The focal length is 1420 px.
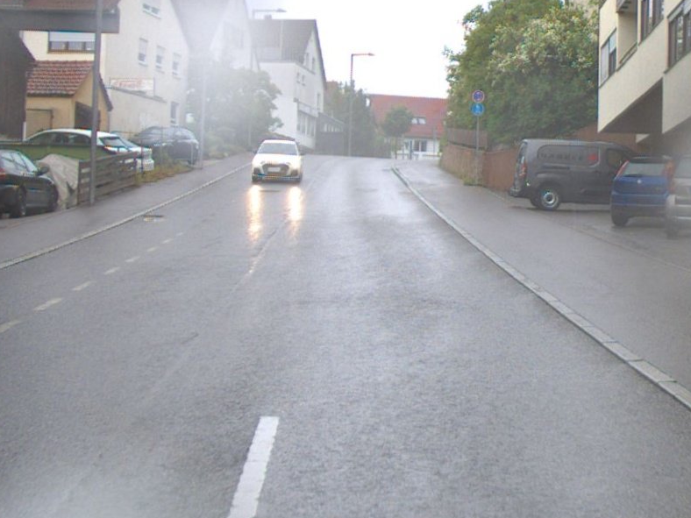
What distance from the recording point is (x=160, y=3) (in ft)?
258

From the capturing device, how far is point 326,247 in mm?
24131

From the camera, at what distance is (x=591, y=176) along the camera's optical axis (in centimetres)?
3706

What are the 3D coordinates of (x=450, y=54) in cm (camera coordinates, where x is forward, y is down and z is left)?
(5664, -783, -417)

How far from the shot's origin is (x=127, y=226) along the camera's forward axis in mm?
29830

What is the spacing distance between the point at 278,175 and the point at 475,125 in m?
12.8

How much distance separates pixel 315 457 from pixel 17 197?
77.6 ft

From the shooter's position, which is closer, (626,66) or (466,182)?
(626,66)

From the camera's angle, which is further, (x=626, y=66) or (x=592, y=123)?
(x=592, y=123)

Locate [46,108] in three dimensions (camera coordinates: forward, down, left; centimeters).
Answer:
(5454, -539, 1100)

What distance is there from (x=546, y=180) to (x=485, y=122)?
19.4m

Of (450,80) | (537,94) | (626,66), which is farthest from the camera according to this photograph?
(450,80)

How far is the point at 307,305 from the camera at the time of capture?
50.7 feet

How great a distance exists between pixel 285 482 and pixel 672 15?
2696cm

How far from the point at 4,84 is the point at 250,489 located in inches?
1735

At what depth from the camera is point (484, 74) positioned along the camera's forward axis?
5218 cm

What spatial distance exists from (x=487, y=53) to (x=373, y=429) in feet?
154

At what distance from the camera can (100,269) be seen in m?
20.0

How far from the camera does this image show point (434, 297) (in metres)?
15.7

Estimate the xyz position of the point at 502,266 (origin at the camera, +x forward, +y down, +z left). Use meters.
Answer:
(20.24, 0.12, -2.23)

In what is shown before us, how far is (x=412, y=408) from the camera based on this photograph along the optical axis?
9.03m

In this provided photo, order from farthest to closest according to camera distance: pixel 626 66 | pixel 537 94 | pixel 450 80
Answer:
1. pixel 450 80
2. pixel 537 94
3. pixel 626 66
